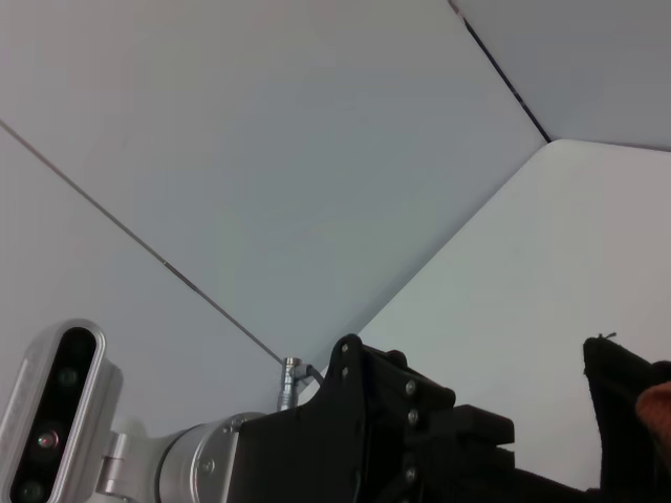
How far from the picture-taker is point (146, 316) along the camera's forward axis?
25.98 inches

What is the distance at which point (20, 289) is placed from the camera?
0.614 meters

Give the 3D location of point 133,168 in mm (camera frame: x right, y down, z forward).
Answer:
(-202, -82, 618)

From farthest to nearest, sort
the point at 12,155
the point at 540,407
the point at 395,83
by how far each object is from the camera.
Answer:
the point at 395,83 > the point at 12,155 > the point at 540,407

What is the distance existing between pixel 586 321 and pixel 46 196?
0.488 metres

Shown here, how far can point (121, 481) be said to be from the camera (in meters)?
0.269

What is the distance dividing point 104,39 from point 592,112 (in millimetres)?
461

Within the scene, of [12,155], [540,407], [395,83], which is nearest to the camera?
[540,407]

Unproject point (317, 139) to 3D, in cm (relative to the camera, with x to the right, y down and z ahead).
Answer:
(-2.7, -11.9, 66.7)

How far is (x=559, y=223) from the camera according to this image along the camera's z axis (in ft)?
1.987

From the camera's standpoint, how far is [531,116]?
28.65 inches

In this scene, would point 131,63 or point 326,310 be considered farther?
point 326,310

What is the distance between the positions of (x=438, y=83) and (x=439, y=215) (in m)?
0.148

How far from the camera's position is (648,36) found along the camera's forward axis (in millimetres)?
465

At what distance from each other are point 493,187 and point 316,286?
23.9cm

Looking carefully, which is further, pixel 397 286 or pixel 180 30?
pixel 397 286

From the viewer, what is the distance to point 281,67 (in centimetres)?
63.5

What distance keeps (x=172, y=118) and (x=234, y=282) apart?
0.592ft

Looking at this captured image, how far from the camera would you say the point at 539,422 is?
1.508 feet

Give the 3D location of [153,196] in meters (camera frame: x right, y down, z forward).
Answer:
(-0.187, -0.056, 0.631)

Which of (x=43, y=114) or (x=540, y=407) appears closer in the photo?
(x=540, y=407)

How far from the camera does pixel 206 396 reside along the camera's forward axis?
70.4 cm

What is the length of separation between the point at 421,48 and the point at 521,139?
0.537 feet
